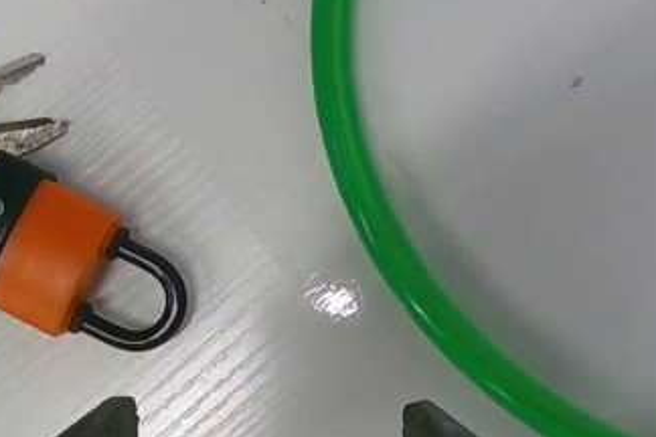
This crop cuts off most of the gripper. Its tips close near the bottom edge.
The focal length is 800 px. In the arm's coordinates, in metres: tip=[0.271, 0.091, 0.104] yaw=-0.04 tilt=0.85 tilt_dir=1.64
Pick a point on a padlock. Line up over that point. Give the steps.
Padlock: pixel (29, 245)
Going straight down, the gripper lands at: (311, 370)
Gap right in the picture ≈ -0.081 m
Gap up in the picture ≈ 0.039 m
Picture right, in the arm's axes = (cos(yaw), sin(yaw)) = (cos(-0.04), sin(-0.04)) = (0.999, -0.040)
Picture up, in the arm's axes = (-sin(yaw), cos(yaw)) = (0.040, 0.999)
Move = gap right × picture right + gap up × picture up = -0.081 × (0.999, -0.040) + 0.039 × (0.040, 0.999) = (-0.079, 0.042) m
Goal = tip + move = (0.271, 0.091) + (-0.079, 0.042) = (0.192, 0.133) m
Distance to move = √((-0.079)² + 0.042²) = 0.089 m
Already lined up (within 0.02 m)? 0.089 ≥ 0.02, so no
